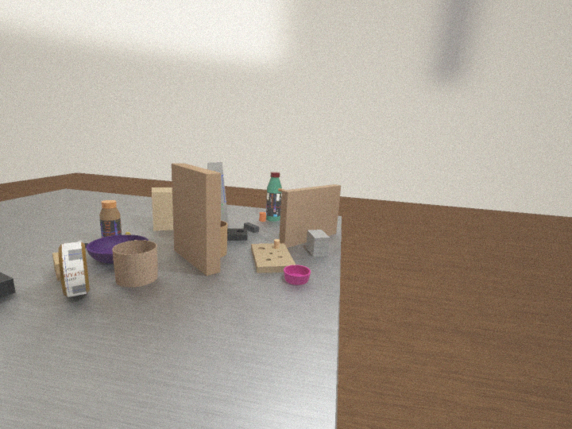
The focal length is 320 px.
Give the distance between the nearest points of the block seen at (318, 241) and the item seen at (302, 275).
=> 4 inches
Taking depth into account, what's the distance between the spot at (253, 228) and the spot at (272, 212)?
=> 5 inches
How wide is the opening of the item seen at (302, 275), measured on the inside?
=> 2 inches
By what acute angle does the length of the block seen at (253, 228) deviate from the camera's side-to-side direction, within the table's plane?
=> 47°
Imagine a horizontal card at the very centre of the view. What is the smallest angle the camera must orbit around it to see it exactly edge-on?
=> 15°
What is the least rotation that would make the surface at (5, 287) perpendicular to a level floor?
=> 0°
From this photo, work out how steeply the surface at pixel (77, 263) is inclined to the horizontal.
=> 57°
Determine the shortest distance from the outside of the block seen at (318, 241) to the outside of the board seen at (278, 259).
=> 2 inches
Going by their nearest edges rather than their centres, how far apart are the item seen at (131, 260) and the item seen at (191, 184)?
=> 3 inches
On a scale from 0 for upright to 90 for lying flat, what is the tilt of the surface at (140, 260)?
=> 0°
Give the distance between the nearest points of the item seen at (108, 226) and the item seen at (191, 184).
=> 6 inches
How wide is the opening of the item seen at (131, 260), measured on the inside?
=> 3 inches
